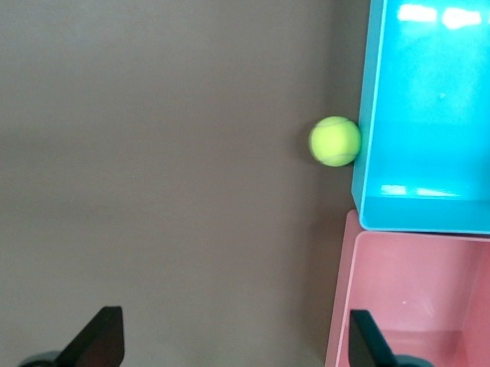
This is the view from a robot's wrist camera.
**Question:** What movement along the gripper's own three axes takes its tips to the fuzzy yellow-green tennis ball? [centimetres]
**Answer:** 10.4 right, 7.1 up and 34.2 forward

